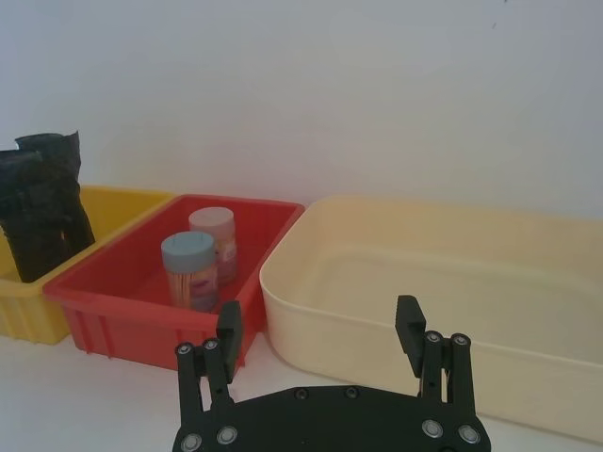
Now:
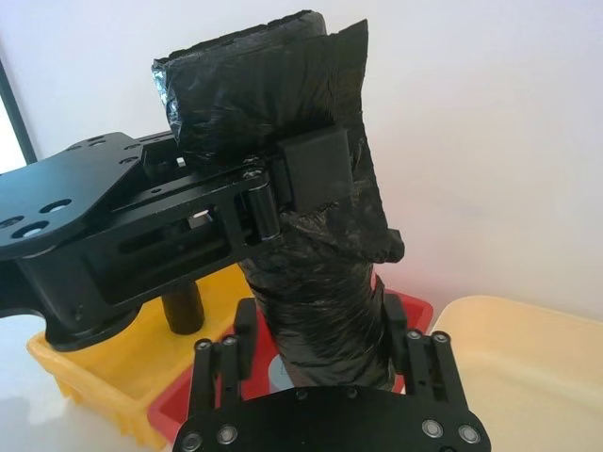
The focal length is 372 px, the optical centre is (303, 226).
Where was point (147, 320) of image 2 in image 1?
hidden
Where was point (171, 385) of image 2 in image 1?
[70, 272]
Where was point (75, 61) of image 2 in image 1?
out of view
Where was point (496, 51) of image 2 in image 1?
out of view
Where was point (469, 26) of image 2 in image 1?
out of view
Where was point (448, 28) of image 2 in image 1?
out of view
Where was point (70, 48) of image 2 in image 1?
out of view
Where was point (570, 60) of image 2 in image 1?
out of view
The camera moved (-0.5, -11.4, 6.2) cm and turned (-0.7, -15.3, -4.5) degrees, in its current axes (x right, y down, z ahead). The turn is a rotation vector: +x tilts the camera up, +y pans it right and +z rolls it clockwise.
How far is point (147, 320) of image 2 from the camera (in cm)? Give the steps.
In image 1: hidden, so can't triangulate
Estimated depth ≈ 49.5 cm
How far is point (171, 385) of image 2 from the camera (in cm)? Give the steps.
In image 1: (70, 272)
Lens distortion: small
With the camera's turn undone = (70, 272) rotated by (0.7, 15.3, 4.5) degrees = (189, 250)
Shift in y = 250 - 385 = -135 px
Pixels from centre = 250 - 226 = 24 px
Depth = (focal length * move down - pixels from centre * move ahead) / shift = (372 * (-11.4) - 24 * 6.2) / (-135) = (-4240.8 - 148.8) / (-135) = -4389.6 / (-135) = 32.5 cm
